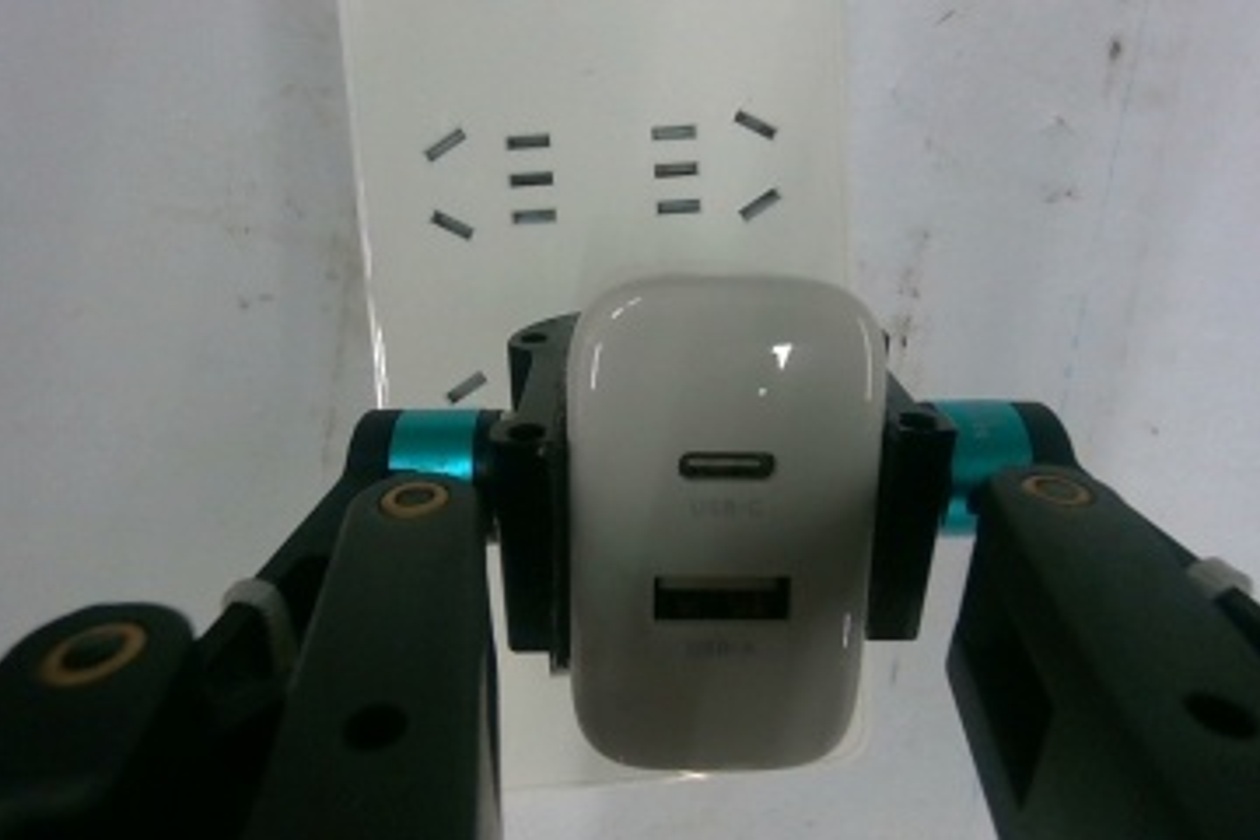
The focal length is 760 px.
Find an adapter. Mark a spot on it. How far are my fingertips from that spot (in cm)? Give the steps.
Where the fingertips would meet: pixel (689, 463), depth ~ 11.2 cm
Adapter: pixel (726, 365), depth ~ 8.3 cm
Forward = object depth - fingertip depth = 8.3 - 11.2 = -2.9 cm
Right of the fingertips ~ 0.2 cm
Down from the fingertips ~ -1.2 cm
Total distance = sqrt(forward**2 + right**2 + down**2) = sqrt((-2.9)**2 + 0.2**2 + (-1.2)**2) = 3.1 cm
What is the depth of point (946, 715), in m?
0.174
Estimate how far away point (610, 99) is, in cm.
13.2
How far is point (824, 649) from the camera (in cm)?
8.9
